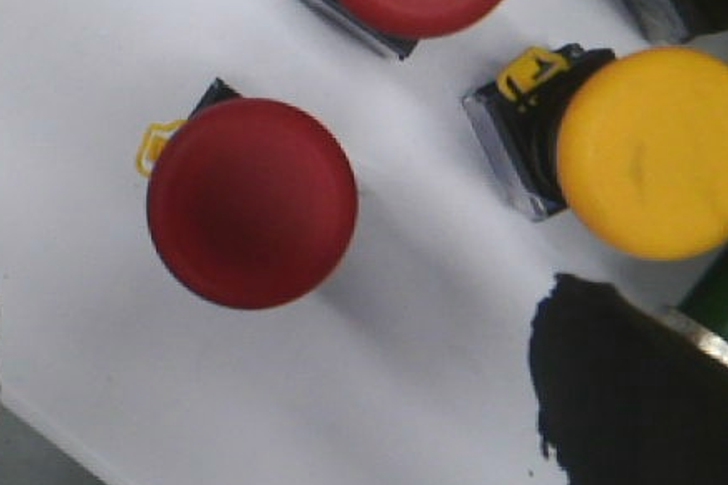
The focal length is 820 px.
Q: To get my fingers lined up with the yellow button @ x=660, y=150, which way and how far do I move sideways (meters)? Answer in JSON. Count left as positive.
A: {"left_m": -0.070}
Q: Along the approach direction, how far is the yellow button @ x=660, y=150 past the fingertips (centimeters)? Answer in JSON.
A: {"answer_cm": 4.0}
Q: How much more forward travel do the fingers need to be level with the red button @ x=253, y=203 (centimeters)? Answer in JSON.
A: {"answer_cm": 3.7}
